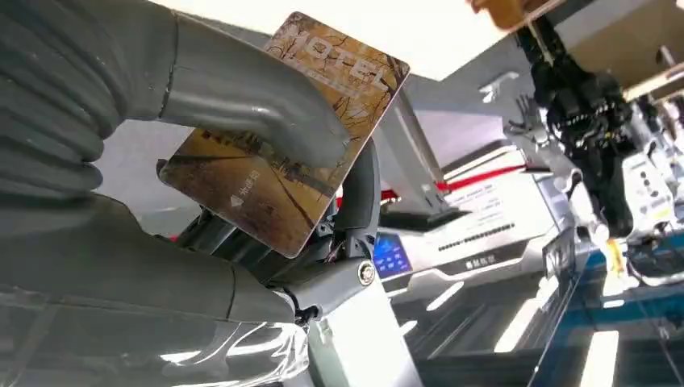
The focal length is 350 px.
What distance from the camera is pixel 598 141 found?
5.913ft

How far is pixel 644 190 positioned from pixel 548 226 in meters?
5.894

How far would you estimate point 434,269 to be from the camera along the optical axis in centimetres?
825.5

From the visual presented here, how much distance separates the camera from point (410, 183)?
57.27 inches

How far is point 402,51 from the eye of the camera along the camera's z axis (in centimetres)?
51.0

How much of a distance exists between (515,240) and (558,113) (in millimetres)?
6083

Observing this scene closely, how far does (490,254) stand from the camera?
7.544m

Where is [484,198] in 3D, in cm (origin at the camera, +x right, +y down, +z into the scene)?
(306.0, 5.6, 752.1)

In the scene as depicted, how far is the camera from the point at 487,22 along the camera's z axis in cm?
53.0

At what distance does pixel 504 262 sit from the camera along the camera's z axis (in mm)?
7388

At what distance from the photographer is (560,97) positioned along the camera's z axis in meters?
1.829

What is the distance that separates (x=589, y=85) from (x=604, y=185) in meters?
0.563

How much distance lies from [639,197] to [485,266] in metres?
6.349

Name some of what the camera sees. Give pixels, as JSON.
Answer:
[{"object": "brown hotel card", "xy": [277, 195]}]

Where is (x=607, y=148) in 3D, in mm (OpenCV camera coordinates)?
(1380, -247, 1799)
